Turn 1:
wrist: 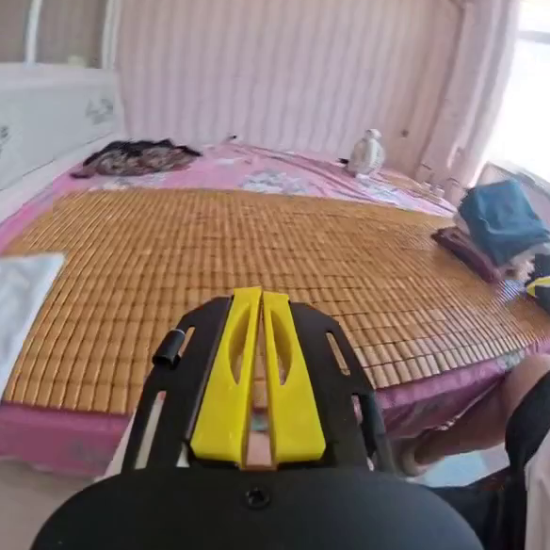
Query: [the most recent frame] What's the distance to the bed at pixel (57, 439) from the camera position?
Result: Maybe 243 mm.
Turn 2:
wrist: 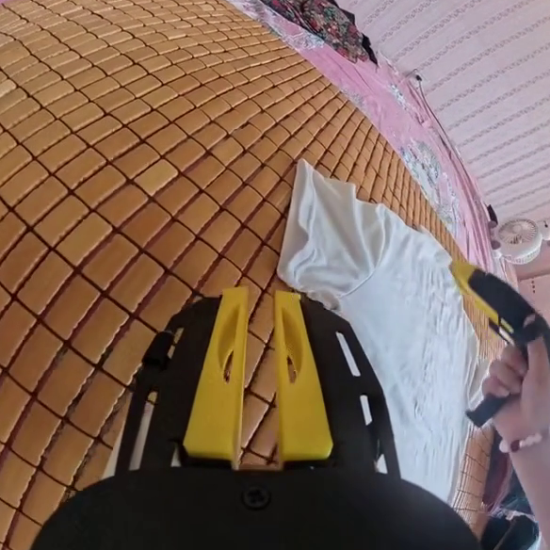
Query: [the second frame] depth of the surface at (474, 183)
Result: Its depth is about 1124 mm.
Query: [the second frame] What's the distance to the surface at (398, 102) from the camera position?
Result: 738 mm, roughly.
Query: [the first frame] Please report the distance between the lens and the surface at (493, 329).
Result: Roughly 491 mm.
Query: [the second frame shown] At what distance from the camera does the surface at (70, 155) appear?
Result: Maybe 152 mm.
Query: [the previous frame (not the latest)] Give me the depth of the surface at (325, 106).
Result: Its depth is about 1754 mm.
